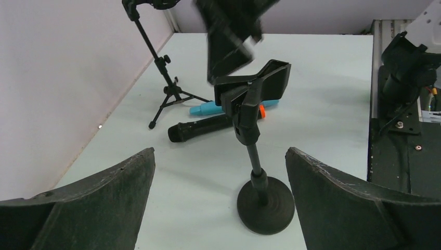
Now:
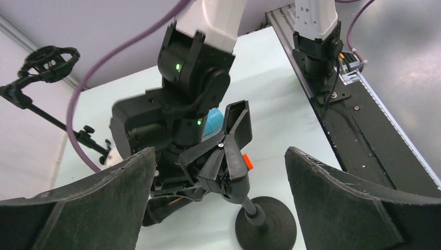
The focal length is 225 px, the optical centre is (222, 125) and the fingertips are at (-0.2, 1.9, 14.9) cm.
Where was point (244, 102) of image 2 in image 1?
[286, 64]
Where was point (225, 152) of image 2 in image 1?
[249, 89]
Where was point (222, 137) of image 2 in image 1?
[254, 78]
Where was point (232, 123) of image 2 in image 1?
[266, 72]
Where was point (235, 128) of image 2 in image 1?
[266, 77]
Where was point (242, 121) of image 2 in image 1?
[276, 74]
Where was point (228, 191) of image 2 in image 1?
[238, 122]
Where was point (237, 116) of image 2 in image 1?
[273, 69]
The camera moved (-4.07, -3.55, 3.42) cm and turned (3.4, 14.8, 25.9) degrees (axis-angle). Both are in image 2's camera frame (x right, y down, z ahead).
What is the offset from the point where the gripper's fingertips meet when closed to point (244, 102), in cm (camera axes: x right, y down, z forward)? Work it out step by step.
In image 1: (286, 64)
Lens distortion: small
Without the rotation = (286, 64) rotated by (-3.4, -14.8, -25.9) degrees = (199, 71)
Shift in x = 199 - 244 = -45 px
Pixels from centre = 199 - 222 = -23 px
Depth = (focal length * move right - pixels from centre * move ahead) / shift = (225 * (-4.07) - (-23) * 3.42) / (-45) = (-915.75 - (-78.66)) / (-45) = -837.09 / (-45) = 18.6 cm
Right of the camera = (x - centre x) * depth / focal length = (244 - 222) * 18.6 / 225 = 1.8 cm
Down from the camera = (y - centre y) * depth / focal length = (102 - 125) * 18.6 / 225 = -1.9 cm
Offset = (right, down, depth) - fingertips = (1.8, -1.9, 18.6) - (-0.2, 1.9, 14.9) = (2.0, -3.8, 3.7) cm
Between the fingers? no
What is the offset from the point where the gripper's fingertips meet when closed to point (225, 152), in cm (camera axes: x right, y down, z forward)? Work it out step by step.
In image 1: (249, 89)
Lens distortion: small
Without the rotation = (249, 89) rotated by (-3.4, -14.8, -25.9) degrees = (177, 107)
Shift in x = 177 - 225 = -48 px
Pixels from centre = 177 - 222 = -45 px
Depth = (focal length * move right - pixels from centre * move ahead) / shift = (225 * (-4.07) - (-45) * 3.42) / (-48) = (-915.75 - (-153.9)) / (-48) = -761.85 / (-48) = 15.9 cm
Right of the camera = (x - centre x) * depth / focal length = (225 - 222) * 15.9 / 225 = 0.2 cm
Down from the camera = (y - centre y) * depth / focal length = (152 - 125) * 15.9 / 225 = 1.9 cm
Offset = (right, down, depth) - fingertips = (0.2, 1.9, 15.9) - (-0.2, 1.9, 14.9) = (0.4, 0.0, 1.0) cm
Between the fingers? maybe
